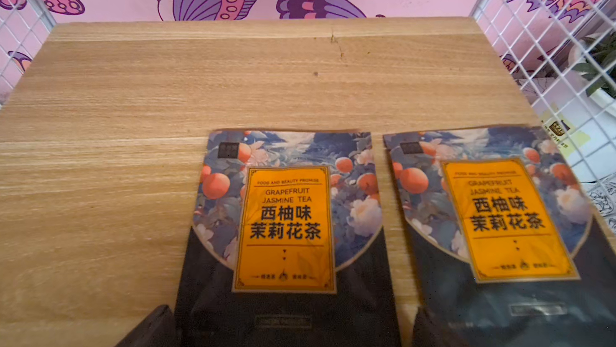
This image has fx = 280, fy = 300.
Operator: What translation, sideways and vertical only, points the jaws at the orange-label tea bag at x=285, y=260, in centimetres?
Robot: Left 0.4 centimeters / up 0.8 centimeters.
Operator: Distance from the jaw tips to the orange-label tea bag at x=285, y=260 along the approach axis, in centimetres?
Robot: 1.9 centimeters.
